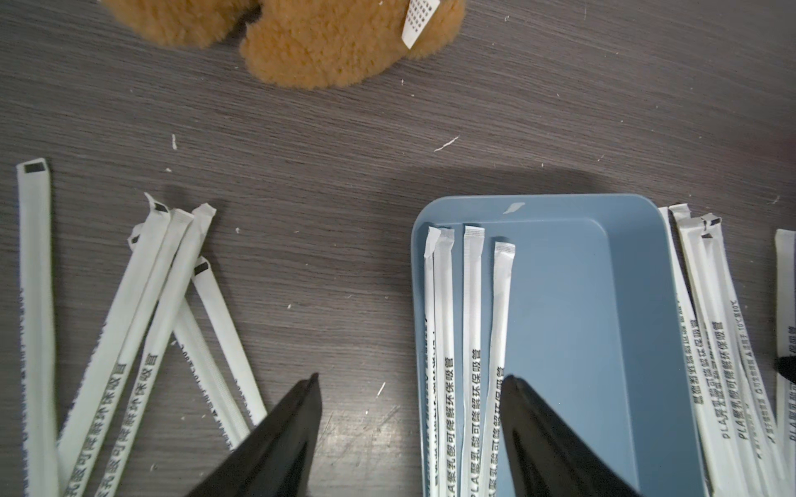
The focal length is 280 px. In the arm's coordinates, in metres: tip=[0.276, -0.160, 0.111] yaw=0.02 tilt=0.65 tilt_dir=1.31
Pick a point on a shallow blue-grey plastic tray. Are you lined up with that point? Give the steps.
Shallow blue-grey plastic tray: at (593, 347)
Where the gripper would land if lowered vertically: (373, 342)
Offset right in the picture ≈ 0.170 m
Offset up in the picture ≈ -0.009 m
Picture right, in the arm's axes = (cos(yaw), sin(yaw)) = (cos(0.02), sin(0.02)) = (1.000, 0.020)
Picture up, in the arm's axes = (-sin(yaw), cos(yaw)) = (-0.020, 1.000)
Move = offset right × picture right + offset up × picture up = 0.170 × (1.000, 0.020) + (-0.009) × (-0.020, 1.000) = (0.170, -0.006) m
Goal = tip + move = (0.276, -0.160) + (0.170, -0.006) = (0.446, -0.166) m
Distance to move = √(0.170² + (-0.006)²) = 0.170 m
Lined up (within 0.02 m)? 0.170 ≥ 0.02, so no
